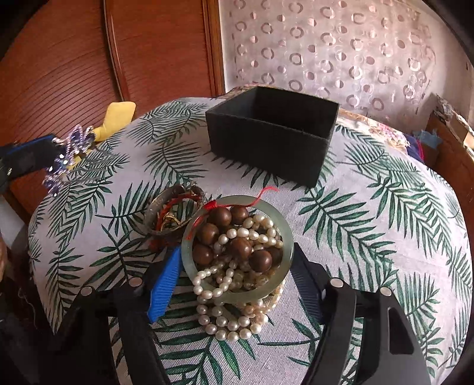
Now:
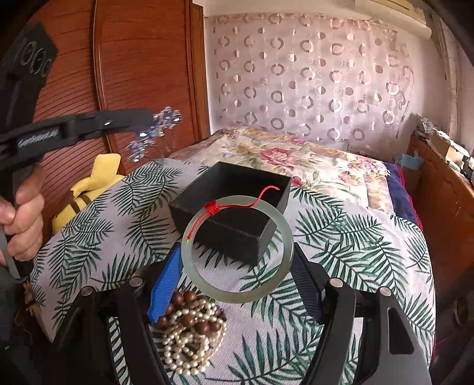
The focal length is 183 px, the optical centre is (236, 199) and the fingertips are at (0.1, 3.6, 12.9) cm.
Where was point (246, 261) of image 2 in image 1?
[301, 180]
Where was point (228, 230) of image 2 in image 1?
[285, 131]
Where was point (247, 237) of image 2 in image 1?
[312, 138]
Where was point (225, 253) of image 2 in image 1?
[273, 173]
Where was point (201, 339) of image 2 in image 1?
[257, 281]
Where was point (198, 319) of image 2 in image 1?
[255, 246]
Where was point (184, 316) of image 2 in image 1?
[236, 240]
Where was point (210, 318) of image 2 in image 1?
[273, 242]
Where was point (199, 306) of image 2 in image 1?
[256, 224]
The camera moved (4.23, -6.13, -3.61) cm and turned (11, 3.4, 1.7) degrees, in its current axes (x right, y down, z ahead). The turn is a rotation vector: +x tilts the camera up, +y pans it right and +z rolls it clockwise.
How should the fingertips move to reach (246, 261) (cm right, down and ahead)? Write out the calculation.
In image 1: (301, 180)
Lens distortion: too large to triangulate
Depth ≈ 21.0 cm
Right of the camera ≈ 1.2 cm
Down from the camera ≈ 7.4 cm
From the fingertips = (right, down, depth) - fingertips = (1.2, 7.4, 21.0) - (0.1, 3.6, 12.9) = (1.1, 3.8, 8.1) cm
If I closed now, would that point be between the fingertips? no
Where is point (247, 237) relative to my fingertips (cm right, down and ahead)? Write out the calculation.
In image 1: (312, 138)
Lens distortion: too large to triangulate
Depth ≈ 18.0 cm
Right of the camera = (x - centre x) · depth / focal length = (247 - 236) · 18.0 / 183 = 1.1 cm
Down from the camera = (y - centre y) · depth / focal length = (237 - 199) · 18.0 / 183 = 3.7 cm
From the fingertips = (right, down, depth) - fingertips = (1.1, 3.7, 18.0) - (0.1, 3.6, 12.9) = (1.0, 0.1, 5.1) cm
If I closed now, would that point be between the fingertips? no
